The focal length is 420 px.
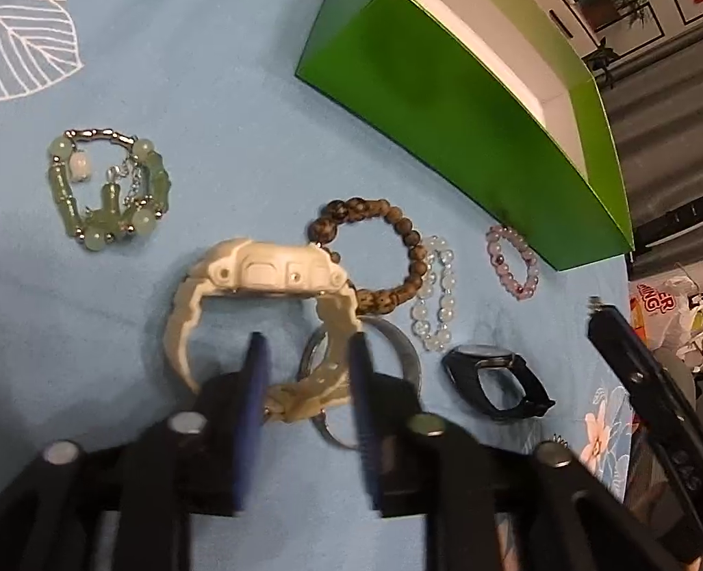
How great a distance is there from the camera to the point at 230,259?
0.389 ft

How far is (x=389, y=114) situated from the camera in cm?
20.4

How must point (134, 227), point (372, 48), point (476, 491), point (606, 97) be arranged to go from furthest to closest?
point (606, 97) → point (372, 48) → point (134, 227) → point (476, 491)

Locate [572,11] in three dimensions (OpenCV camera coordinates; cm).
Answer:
(117.8, -132.3, 158.2)

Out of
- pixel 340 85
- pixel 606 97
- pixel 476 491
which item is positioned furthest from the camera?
pixel 606 97

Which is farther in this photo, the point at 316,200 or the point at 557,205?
the point at 557,205

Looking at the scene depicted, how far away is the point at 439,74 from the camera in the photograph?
0.17 metres

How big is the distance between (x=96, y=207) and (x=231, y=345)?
0.225ft

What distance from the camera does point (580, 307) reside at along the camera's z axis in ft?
1.18

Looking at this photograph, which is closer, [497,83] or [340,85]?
[497,83]

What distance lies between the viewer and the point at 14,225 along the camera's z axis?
0.10 m

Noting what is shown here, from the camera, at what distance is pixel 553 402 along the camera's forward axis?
0.820 feet

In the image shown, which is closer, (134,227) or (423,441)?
(423,441)

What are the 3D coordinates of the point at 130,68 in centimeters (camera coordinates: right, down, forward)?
(-8.7, -8.5, 13.4)

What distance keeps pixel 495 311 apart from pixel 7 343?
25.4 centimetres

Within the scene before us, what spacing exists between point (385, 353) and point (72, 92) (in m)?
0.17

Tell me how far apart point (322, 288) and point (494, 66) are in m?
0.33

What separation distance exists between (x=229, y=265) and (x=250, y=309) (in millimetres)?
38

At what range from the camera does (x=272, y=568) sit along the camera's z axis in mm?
138

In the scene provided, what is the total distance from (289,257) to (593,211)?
0.22 m

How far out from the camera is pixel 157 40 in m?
0.14

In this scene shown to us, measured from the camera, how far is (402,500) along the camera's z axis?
7.4cm

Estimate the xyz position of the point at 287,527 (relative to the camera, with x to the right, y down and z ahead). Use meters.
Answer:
(-0.023, 0.097, 0.146)
